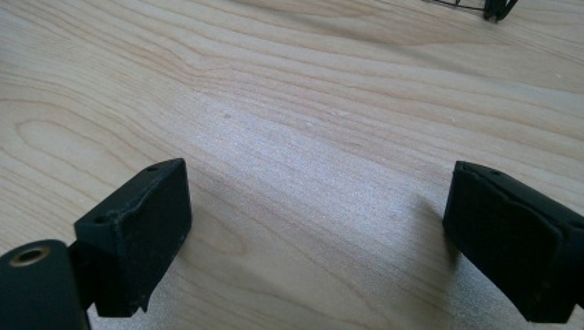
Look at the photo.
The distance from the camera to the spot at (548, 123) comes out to 118 mm.
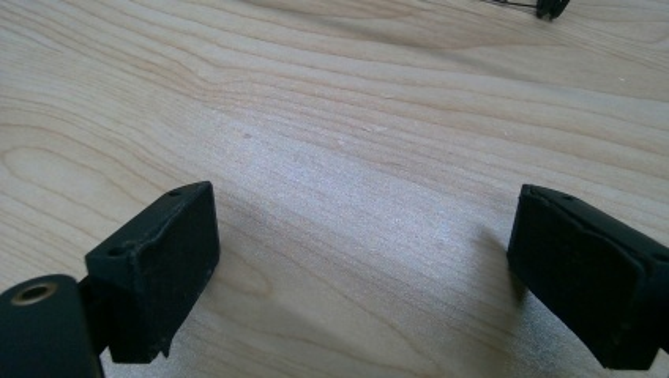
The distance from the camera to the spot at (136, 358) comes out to 61 mm.
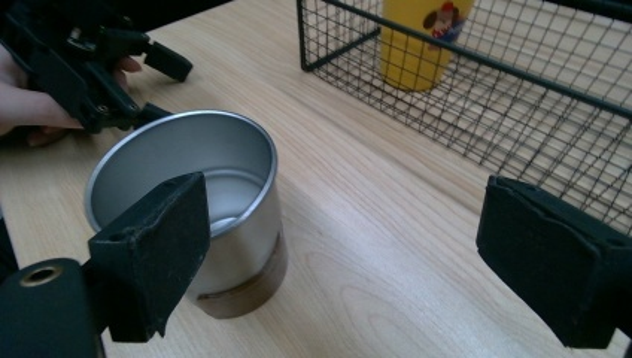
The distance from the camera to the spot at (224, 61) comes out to 353 mm.
